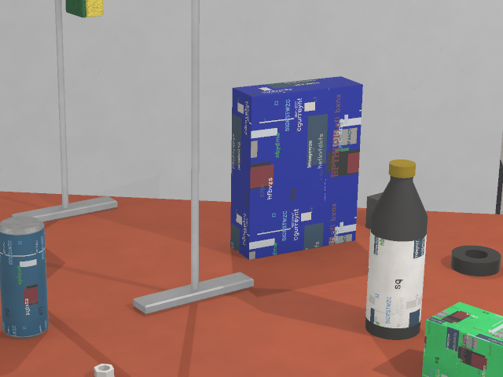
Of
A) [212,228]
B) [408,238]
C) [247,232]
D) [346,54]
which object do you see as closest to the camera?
[408,238]

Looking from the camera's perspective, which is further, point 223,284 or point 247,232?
point 247,232

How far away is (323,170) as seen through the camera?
1577 millimetres

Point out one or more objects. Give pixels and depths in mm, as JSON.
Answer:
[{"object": "box", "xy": [295, 165], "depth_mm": 1553}, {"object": "can", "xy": [23, 277], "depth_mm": 1291}]

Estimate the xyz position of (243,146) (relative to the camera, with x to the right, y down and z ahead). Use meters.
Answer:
(-0.011, -0.056, 1.530)

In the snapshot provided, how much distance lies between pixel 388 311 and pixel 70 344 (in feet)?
1.205

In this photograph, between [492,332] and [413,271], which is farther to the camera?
[413,271]

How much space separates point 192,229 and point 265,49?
0.575 metres

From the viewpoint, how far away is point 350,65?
1.897 m

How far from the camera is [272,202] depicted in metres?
1.552

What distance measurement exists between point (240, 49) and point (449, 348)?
0.834 m

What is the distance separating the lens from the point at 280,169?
1543 millimetres

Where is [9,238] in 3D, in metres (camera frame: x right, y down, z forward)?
(-0.269, 0.056, 1.277)

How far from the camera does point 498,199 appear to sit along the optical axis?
113.79 inches

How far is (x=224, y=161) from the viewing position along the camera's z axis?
1.969 metres

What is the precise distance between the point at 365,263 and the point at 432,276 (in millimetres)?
94

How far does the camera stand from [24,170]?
200.8 cm

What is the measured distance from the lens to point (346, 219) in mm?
1621
